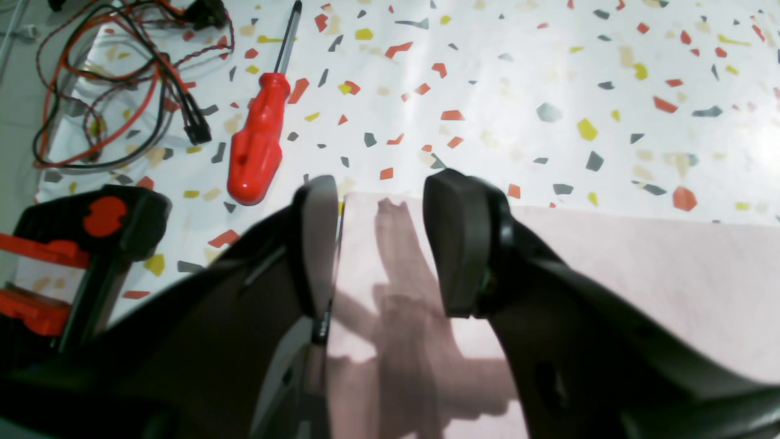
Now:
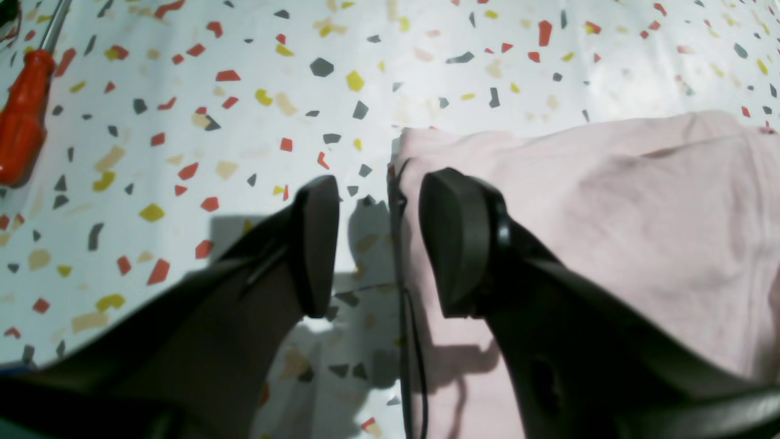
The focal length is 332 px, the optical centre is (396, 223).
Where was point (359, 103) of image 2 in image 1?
[593, 154]
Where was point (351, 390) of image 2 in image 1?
out of view
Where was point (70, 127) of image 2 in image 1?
[305, 154]
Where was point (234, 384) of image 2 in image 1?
on the gripper
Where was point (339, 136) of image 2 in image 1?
[571, 188]
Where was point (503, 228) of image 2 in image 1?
on the gripper
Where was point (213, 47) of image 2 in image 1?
[438, 87]
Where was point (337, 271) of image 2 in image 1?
hidden
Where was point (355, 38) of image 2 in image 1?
[585, 83]
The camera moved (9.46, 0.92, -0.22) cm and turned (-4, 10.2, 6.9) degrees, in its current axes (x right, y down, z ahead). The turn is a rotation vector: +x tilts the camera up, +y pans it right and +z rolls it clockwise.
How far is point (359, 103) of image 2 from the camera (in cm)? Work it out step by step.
In image 1: (593, 154)
Lens distortion: small
Without the rotation = (593, 154) rotated by (4, -10.2, -6.9) degrees = (513, 118)
Shift in x = 513 − 359 = 154 px
Pixels from centre = 513 − 396 = 117 px
Depth = (focal length × move right − pixels from centre × move ahead) ÷ shift = (332 × 9.46 − 117 × (-0.22)) ÷ 154 = (3140.72 − (-25.74)) ÷ 154 = 3166.46 ÷ 154 = 20.6 cm
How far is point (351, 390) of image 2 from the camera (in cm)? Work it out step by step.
In image 1: out of view, so can't triangulate
Estimated depth ≈ 16.6 cm
